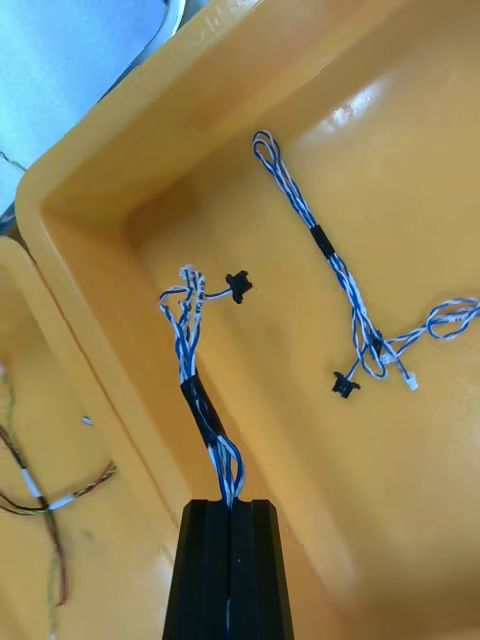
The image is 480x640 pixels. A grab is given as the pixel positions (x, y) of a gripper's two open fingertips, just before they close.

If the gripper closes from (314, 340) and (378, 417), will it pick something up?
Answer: Yes

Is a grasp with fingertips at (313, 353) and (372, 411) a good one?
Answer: Yes

